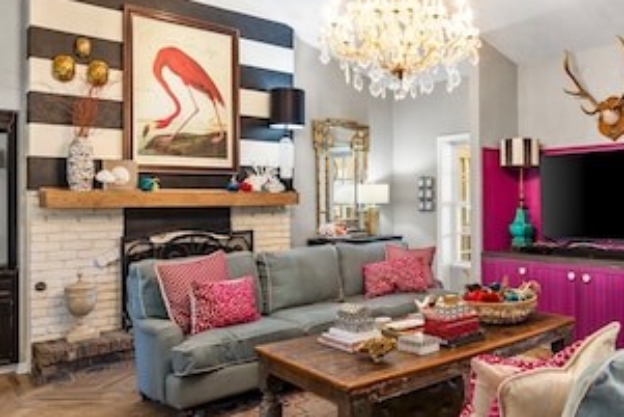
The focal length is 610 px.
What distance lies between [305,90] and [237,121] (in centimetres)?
111

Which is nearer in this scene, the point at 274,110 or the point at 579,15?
the point at 579,15

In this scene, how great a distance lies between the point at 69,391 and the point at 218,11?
145 inches

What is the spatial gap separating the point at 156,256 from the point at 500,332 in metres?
3.43

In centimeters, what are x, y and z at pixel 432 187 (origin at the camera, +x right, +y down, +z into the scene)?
(143, -24, 696)

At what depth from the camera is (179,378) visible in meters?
3.57

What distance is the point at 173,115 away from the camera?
587cm

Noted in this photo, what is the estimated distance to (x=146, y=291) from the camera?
4024mm

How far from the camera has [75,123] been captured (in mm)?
5405

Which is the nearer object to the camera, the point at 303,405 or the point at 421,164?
the point at 303,405

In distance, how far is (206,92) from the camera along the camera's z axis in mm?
6068

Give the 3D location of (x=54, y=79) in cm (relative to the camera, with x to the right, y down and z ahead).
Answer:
(-201, -103, 531)

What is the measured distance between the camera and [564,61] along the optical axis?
16.8ft

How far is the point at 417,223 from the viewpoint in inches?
282

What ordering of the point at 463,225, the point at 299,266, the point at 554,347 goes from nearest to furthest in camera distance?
the point at 554,347
the point at 299,266
the point at 463,225

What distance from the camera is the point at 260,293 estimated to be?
14.7 ft

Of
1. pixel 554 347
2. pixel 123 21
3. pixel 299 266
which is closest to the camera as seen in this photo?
pixel 554 347

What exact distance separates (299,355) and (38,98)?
3.42m

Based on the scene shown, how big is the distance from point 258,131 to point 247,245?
1193 millimetres

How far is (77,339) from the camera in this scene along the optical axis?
5.18m

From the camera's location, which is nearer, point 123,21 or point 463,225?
point 123,21

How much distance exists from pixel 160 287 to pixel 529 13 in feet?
11.9

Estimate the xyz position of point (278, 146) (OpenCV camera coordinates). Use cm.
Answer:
(-31, -66, 659)
